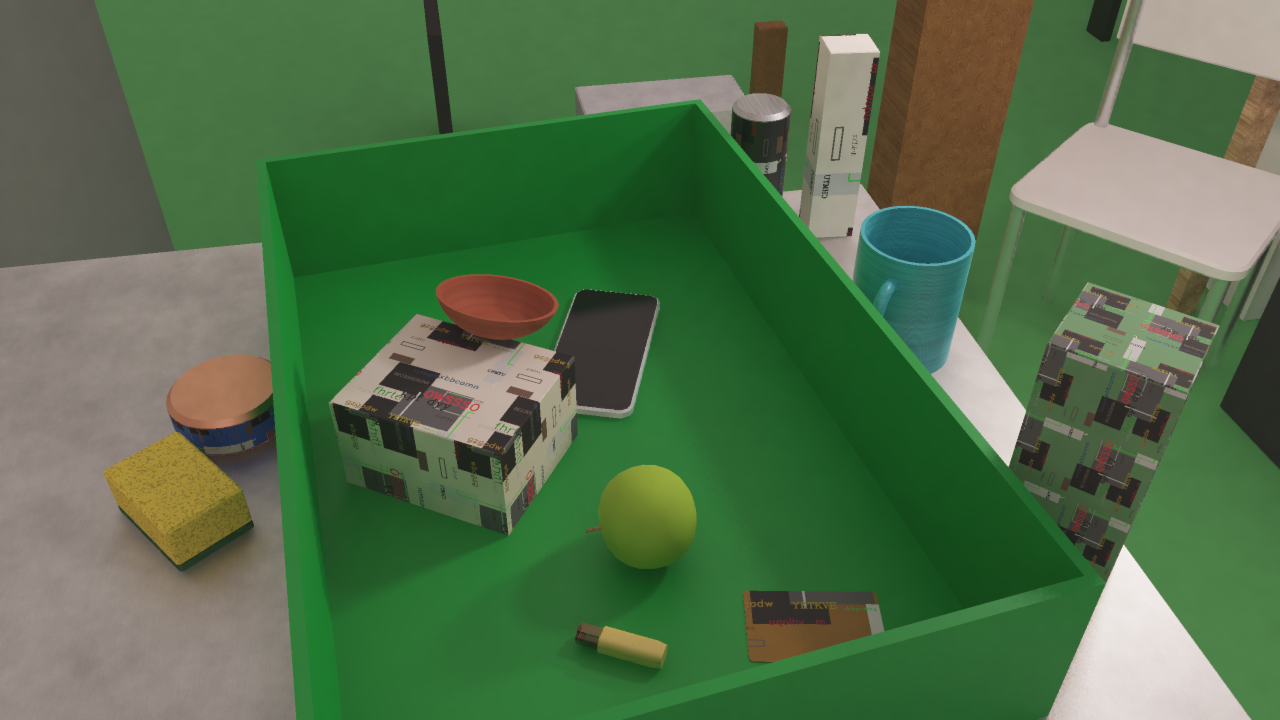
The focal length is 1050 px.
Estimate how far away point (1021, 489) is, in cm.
59.0
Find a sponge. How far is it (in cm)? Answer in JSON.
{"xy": [179, 500], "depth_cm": 69.1}
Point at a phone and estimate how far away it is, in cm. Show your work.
Location: (608, 348)
Endpoints: (558, 340), (645, 362)
Size in the image = sqrt((645 - 558)**2 + (362 - 340)**2) = 90 px
Real size ~ 7.6 cm
Distance = focal length * real size / size in the image = 1050 * 7.6 / 90 = 88.7 cm
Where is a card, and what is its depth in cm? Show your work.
Location: (806, 621)
Endpoints: (746, 627), (882, 627)
Size in the image = 882 - 746 = 136 px
Real size ~ 8.5 cm
Distance = focal length * real size / size in the image = 1050 * 8.5 / 136 = 65.6 cm
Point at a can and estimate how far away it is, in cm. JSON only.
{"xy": [224, 404], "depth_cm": 77.2}
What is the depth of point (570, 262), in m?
0.978
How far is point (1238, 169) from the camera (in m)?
2.095
